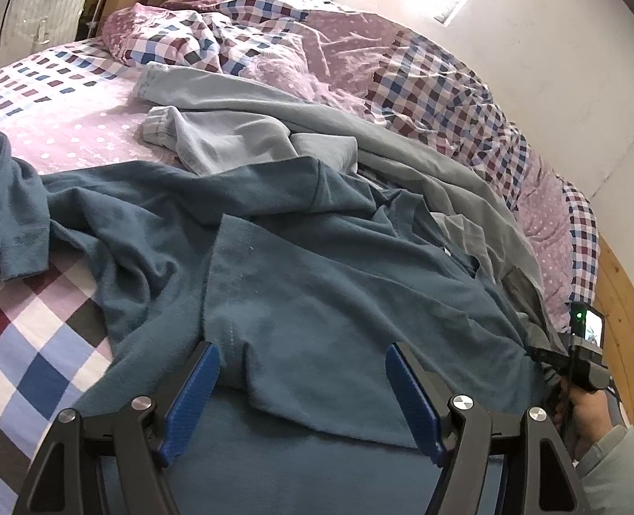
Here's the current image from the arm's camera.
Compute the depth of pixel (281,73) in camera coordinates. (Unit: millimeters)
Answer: 395 mm
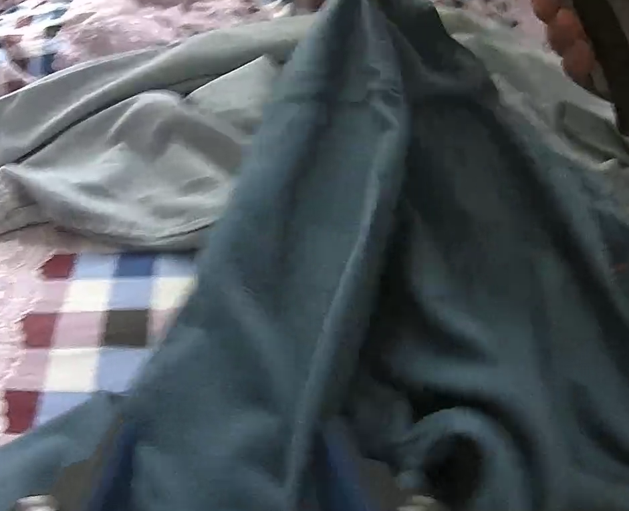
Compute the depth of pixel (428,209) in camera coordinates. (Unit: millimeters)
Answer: 169 mm
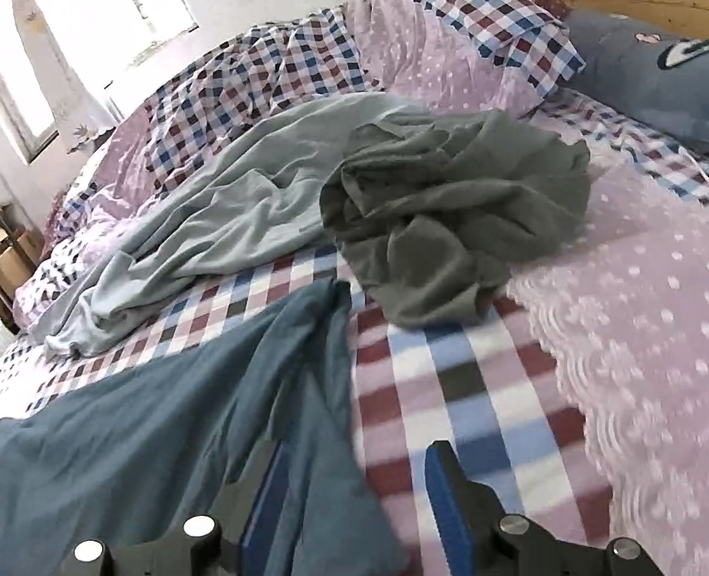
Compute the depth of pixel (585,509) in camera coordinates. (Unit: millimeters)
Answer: 131 mm
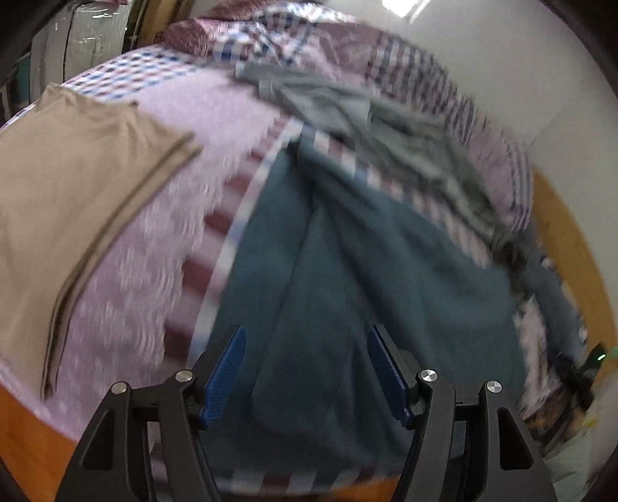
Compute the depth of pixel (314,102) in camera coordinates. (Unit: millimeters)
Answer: 402 mm
